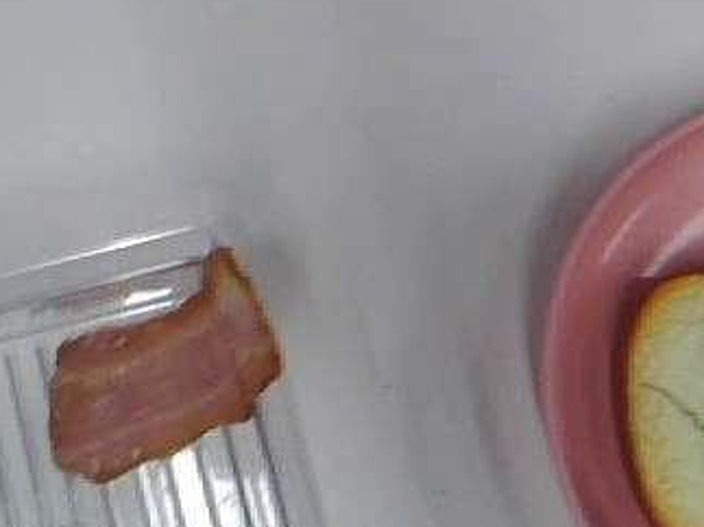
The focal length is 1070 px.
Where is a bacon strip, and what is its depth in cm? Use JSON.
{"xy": [153, 384], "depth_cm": 36.3}
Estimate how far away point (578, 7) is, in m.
0.393
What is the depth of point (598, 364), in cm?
36.4
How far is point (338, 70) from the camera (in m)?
0.388
